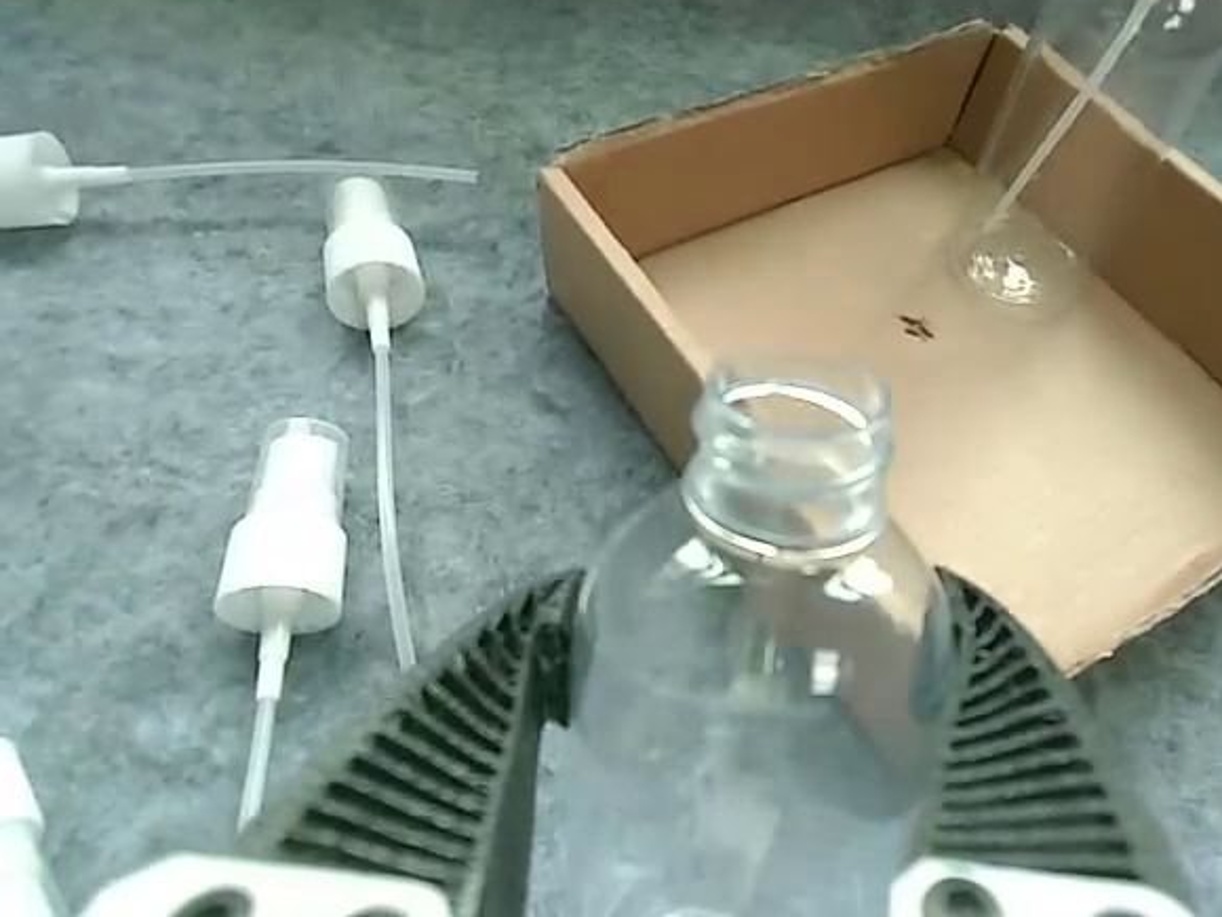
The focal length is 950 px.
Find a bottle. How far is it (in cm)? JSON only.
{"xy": [763, 641], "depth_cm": 10.0}
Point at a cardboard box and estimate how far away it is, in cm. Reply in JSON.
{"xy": [1100, 462], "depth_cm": 24.3}
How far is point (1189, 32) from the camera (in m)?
0.208
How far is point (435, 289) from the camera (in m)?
0.257
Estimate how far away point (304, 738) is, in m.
0.184
